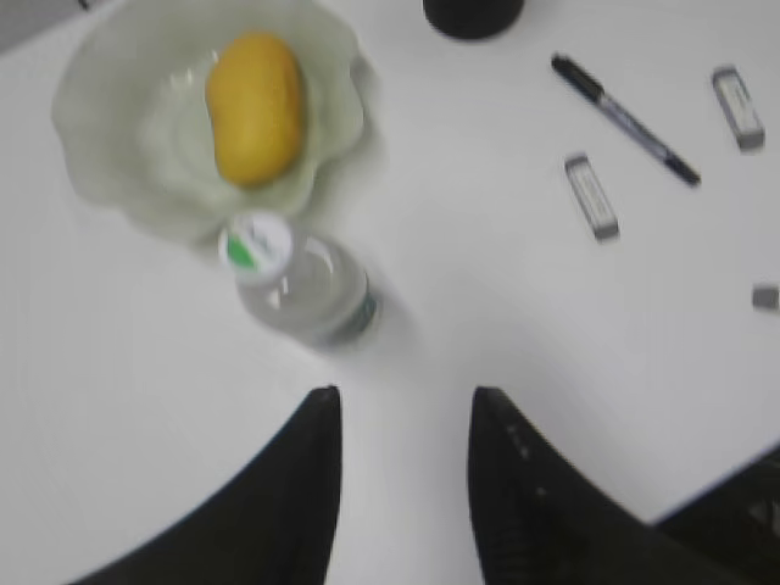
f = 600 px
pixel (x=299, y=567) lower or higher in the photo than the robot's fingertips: lower
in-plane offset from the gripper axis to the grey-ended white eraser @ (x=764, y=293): right 23 centimeters / down 7 centimeters
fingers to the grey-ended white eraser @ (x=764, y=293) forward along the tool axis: 24 centimeters
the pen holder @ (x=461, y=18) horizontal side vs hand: right
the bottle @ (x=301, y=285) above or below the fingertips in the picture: above
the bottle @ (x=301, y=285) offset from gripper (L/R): left 4 centimeters
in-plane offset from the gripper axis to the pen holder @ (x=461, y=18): right 5 centimeters / up 9 centimeters
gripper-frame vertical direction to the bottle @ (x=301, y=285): down
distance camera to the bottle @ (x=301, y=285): 27 centimeters
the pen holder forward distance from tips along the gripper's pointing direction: 38 centimeters
